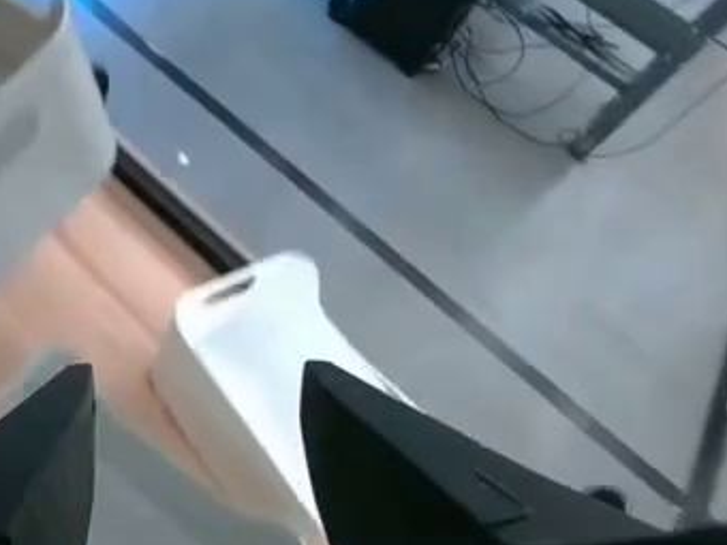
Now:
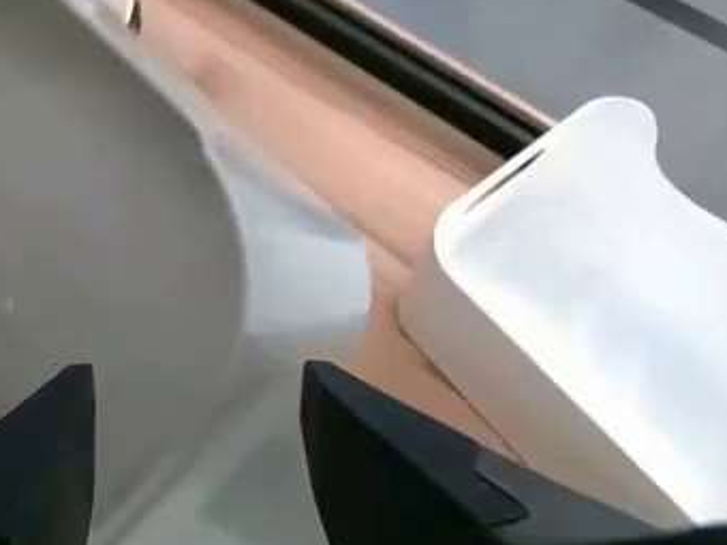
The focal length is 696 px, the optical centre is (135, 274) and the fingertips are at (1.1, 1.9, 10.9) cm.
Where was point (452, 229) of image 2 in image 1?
[194, 323]
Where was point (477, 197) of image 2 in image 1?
[203, 299]
